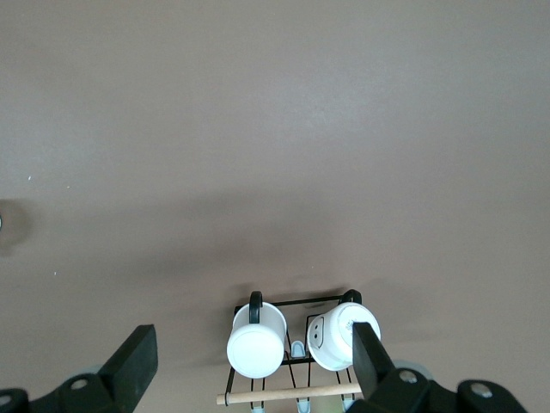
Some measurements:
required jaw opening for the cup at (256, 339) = 79 millimeters
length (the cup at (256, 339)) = 116 millimeters
